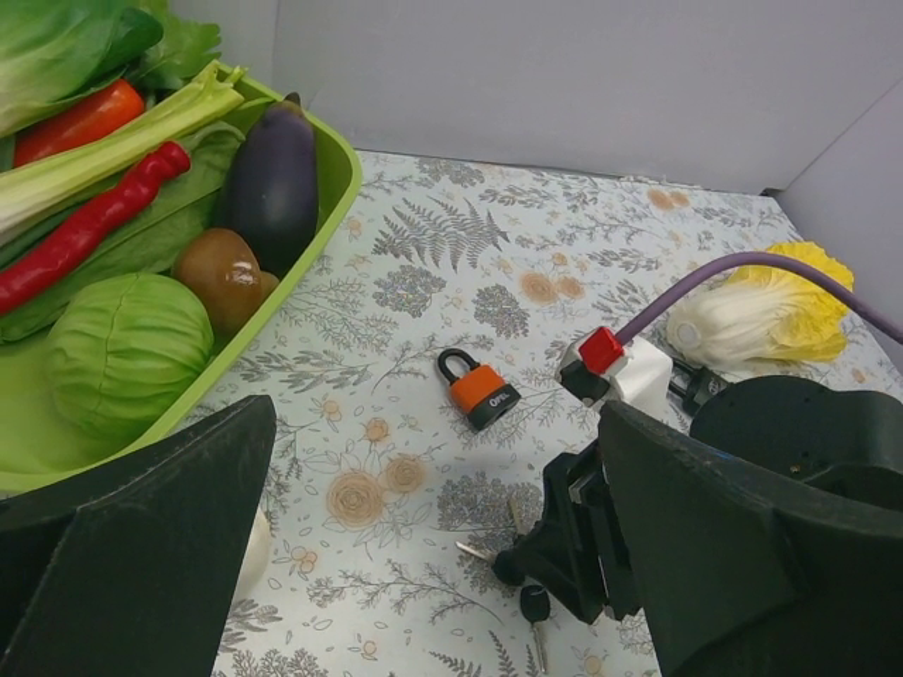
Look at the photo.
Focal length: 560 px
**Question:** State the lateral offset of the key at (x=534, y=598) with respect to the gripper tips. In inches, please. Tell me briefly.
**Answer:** Should be 2.6 inches right.

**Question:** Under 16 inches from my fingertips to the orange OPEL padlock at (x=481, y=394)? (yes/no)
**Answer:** Yes.

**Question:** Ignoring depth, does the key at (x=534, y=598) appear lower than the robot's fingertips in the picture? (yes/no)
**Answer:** Yes.

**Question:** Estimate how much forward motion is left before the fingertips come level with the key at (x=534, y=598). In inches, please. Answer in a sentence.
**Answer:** The key at (x=534, y=598) is 1.1 inches ahead.

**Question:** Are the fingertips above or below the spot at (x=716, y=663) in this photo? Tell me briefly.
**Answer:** The fingertips appear above the spot at (x=716, y=663) in the photo.

